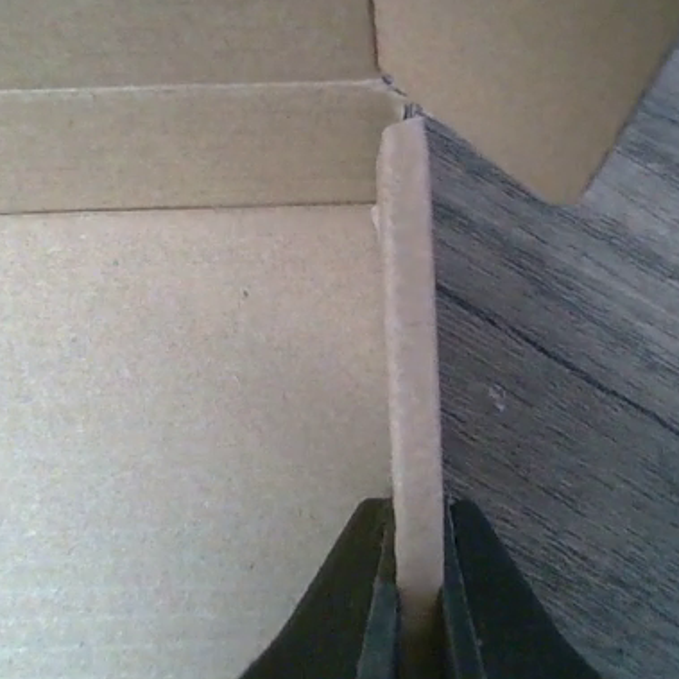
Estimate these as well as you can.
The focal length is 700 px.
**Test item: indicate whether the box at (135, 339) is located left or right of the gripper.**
Left

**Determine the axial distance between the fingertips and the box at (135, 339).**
2 cm

